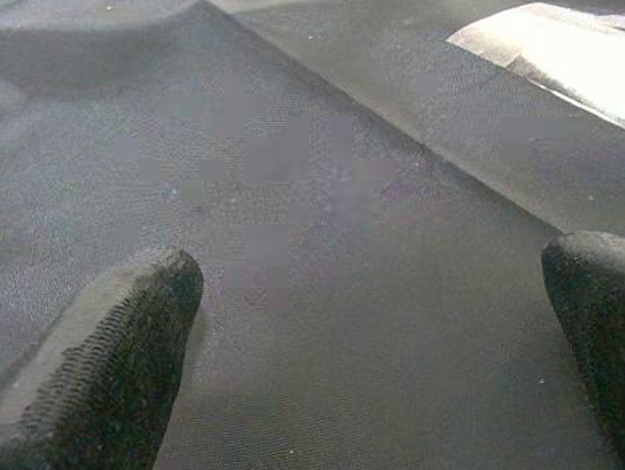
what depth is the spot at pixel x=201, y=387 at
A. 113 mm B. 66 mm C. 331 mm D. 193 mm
A. 113 mm
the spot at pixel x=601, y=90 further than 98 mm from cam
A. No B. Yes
B. Yes
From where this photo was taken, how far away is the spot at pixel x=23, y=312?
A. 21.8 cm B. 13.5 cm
B. 13.5 cm
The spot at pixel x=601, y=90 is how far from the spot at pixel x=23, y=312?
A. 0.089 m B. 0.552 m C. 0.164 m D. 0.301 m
C. 0.164 m
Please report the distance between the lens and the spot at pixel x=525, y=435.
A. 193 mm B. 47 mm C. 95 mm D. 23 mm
C. 95 mm
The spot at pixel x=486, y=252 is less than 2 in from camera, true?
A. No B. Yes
A. No
